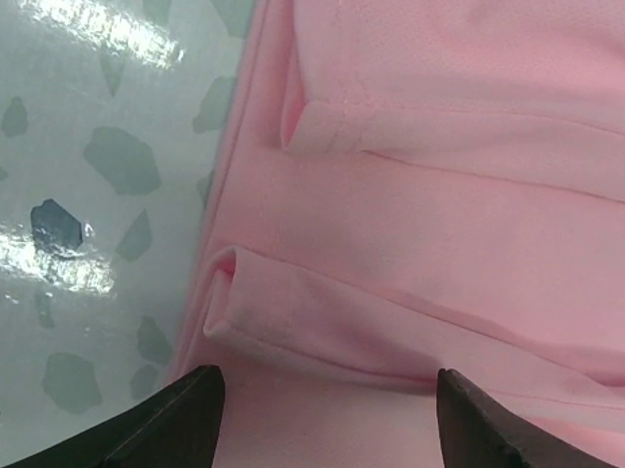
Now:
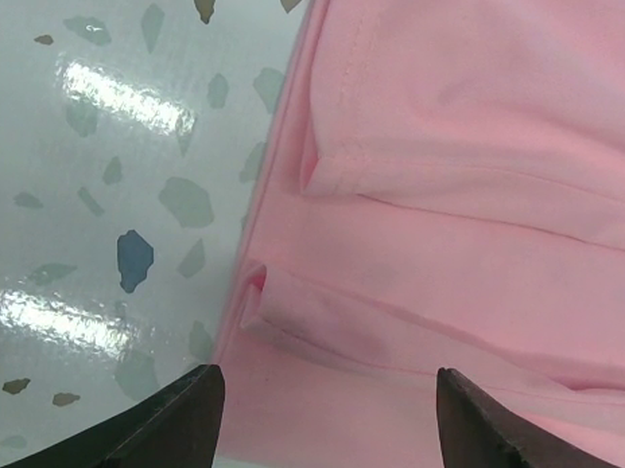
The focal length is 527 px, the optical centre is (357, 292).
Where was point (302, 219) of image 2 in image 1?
[280, 182]
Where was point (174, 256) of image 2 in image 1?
[110, 233]
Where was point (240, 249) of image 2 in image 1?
[198, 222]
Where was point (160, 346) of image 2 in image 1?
[100, 348]
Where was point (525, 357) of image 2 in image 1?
[556, 347]
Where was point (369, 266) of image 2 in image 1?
[368, 242]
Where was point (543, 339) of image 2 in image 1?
[578, 326]
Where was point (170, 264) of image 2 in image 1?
[105, 243]
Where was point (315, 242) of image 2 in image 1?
[298, 212]
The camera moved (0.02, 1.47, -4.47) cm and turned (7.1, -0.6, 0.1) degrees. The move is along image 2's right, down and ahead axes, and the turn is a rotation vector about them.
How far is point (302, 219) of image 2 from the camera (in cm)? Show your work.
Same point in image 1: (280, 182)
Lens distortion: small
With the camera's turn undone = (280, 182) rotated by (-7.1, 0.6, -0.1) degrees = (287, 249)
Disparity in y = 249 - 219 = 30 px
Pixels from centre = 249 - 292 = -43 px
Depth = (focal length × move down - pixels from centre × move ahead) / disparity = (527 × 1.47 - (-43) × (-4.47)) / 30 = (774.69 - 192.21) / 30 = 582.48 / 30 = 19.4 cm
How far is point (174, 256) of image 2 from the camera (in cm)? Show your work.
Same point in image 1: (110, 233)
Lens distortion: small
With the camera's turn undone = (110, 233) rotated by (-7.1, 0.6, -0.1) degrees = (118, 299)
Disparity in x = 118 - 174 = -56 px
Pixels from centre = 118 - 357 = -239 px
Depth = (focal length × move right - pixels from centre × move ahead) / disparity = (527 × 0.02 - (-239) × (-4.47)) / (-56) = (10.54 - 1068.33) / (-56) = -1057.79 / (-56) = 18.9 cm
